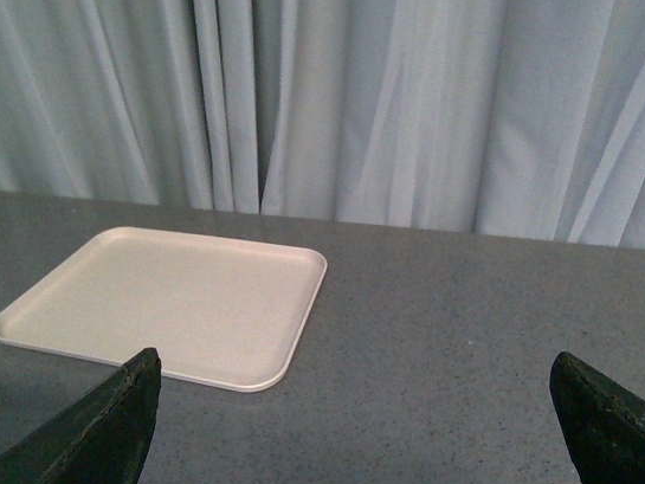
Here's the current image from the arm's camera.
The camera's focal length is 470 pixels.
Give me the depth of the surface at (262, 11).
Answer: 0.56 meters
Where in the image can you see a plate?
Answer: (174, 301)
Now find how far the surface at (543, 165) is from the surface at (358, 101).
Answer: 0.23 meters
